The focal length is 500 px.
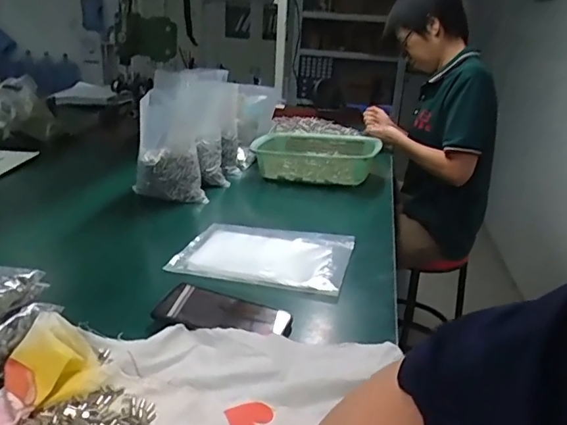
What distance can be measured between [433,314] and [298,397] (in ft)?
5.012

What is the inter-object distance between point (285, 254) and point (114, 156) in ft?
4.340

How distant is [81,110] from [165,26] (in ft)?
1.961

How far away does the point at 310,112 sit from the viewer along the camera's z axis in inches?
73.44

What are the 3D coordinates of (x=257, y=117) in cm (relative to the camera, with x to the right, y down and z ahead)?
(-6.7, -24.7, 129.7)

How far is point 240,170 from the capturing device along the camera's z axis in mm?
1255

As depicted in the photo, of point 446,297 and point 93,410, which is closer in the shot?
point 93,410

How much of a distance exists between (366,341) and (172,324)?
23.3cm

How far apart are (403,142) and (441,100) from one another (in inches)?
5.67

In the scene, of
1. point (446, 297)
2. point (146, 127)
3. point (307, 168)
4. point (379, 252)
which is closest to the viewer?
point (379, 252)

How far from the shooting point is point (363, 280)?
74.7cm

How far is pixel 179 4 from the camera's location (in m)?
1.810

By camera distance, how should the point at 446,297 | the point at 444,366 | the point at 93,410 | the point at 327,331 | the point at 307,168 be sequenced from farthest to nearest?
the point at 446,297, the point at 307,168, the point at 327,331, the point at 93,410, the point at 444,366

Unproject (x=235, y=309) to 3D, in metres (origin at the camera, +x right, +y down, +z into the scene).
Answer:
(-0.059, 0.121, 0.623)

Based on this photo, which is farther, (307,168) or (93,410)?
(307,168)

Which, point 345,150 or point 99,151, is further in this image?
point 99,151

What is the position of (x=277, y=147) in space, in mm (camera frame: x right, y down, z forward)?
(-14, -167, 1273)

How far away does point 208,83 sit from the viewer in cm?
126.1

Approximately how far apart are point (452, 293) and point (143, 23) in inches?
51.03

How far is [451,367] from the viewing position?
0.326 meters

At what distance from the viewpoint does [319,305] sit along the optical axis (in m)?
0.669

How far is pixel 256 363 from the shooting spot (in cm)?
54.4

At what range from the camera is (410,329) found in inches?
70.61
